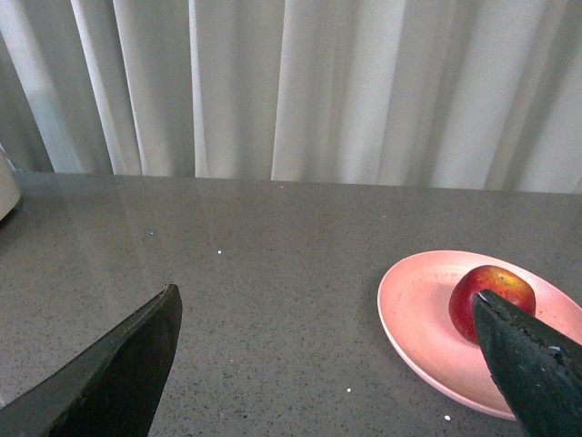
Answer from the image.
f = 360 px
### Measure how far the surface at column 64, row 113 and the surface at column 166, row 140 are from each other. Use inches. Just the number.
7.6

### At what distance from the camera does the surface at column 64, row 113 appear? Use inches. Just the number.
26.7

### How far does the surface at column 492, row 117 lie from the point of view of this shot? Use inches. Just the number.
24.9

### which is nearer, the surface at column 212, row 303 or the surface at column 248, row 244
surface at column 212, row 303

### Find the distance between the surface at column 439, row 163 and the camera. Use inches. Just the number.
27.9

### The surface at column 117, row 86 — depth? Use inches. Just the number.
25.4

